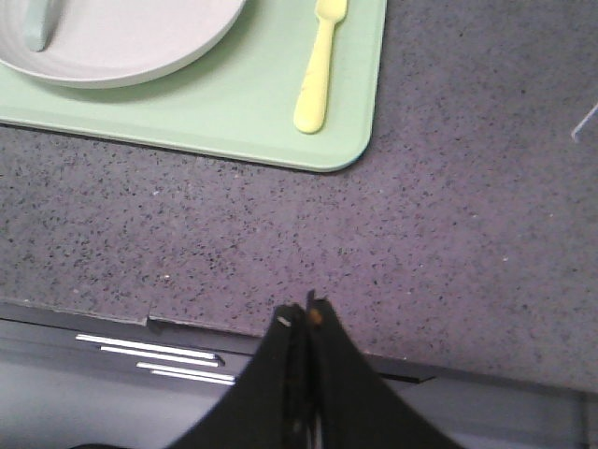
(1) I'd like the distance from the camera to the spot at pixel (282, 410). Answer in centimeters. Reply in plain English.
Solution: 7.0 cm from the camera.
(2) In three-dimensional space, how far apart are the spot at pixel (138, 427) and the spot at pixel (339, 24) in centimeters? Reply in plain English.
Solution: Straight line: 90.3 cm.
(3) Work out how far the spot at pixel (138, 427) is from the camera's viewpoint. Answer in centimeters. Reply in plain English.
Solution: About 95.8 cm from the camera.
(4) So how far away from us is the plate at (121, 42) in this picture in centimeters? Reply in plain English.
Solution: The depth is 36.8 cm.
